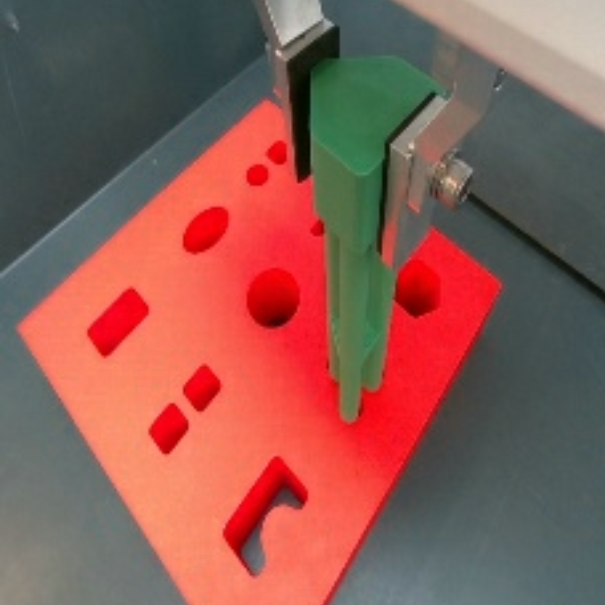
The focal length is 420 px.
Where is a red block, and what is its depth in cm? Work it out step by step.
Position in the image: (213, 407)
Edge pixels: (133, 218), (387, 492)
Span in pixels = √((387 − 133)² + (492 − 218)²) = 374 px
Physical span ≈ 22.6 cm
Distance from the camera = focal length × physical span ÷ span in pixels = 420 × 22.6 ÷ 374 = 25.4 cm
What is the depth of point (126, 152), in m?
0.389
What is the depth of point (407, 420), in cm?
23.8
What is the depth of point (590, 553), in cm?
25.3
